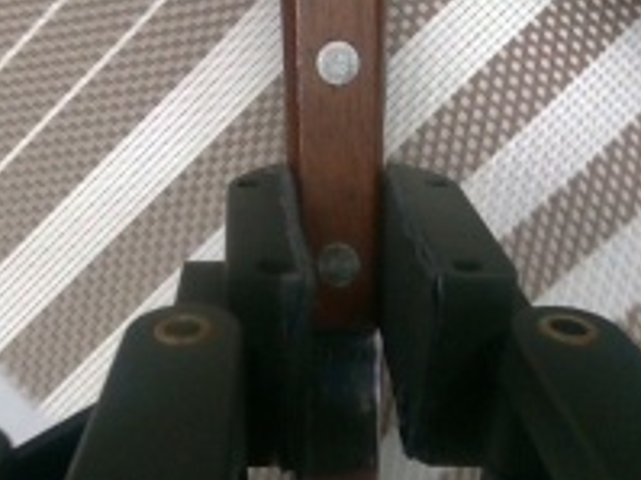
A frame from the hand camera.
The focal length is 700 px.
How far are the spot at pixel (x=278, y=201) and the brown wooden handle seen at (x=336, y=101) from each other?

1.6cm

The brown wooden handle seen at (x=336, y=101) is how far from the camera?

9.8cm

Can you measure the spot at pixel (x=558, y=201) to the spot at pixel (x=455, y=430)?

4.9cm

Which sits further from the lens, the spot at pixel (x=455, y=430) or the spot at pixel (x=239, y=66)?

the spot at pixel (x=239, y=66)

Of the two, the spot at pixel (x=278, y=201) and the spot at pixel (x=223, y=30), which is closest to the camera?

the spot at pixel (x=278, y=201)

